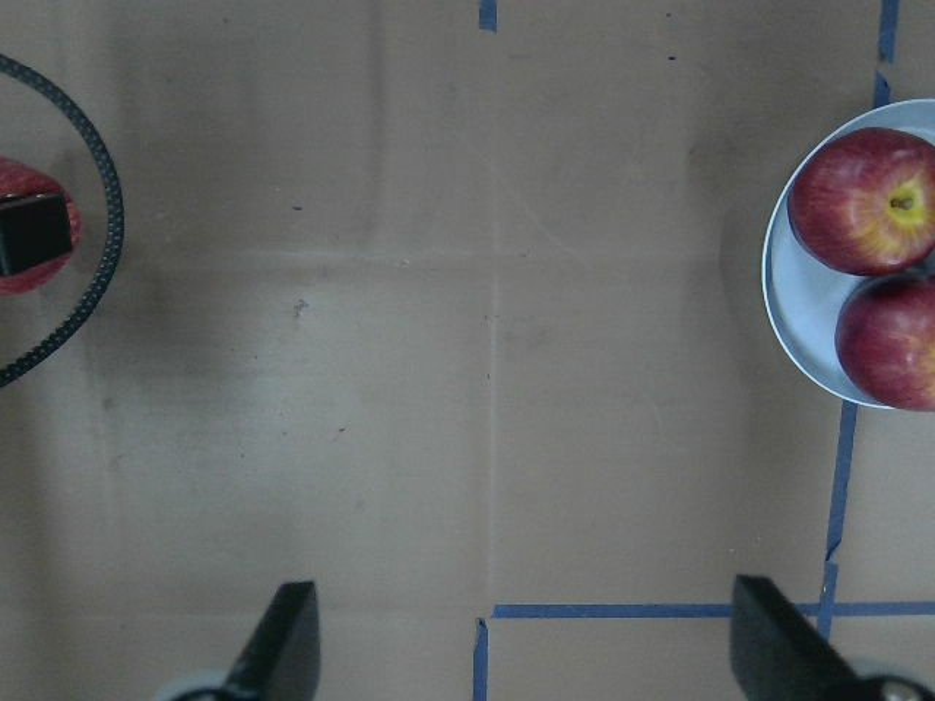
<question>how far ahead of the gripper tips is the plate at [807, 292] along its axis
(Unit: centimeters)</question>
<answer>26.2</answer>
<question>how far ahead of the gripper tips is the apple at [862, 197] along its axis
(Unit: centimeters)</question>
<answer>19.8</answer>
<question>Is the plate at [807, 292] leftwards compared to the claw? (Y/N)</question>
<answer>N.</answer>
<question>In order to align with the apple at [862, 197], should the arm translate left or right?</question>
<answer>right</answer>
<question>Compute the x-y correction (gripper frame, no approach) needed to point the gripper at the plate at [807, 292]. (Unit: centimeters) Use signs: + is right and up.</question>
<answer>19.1, 6.8</answer>
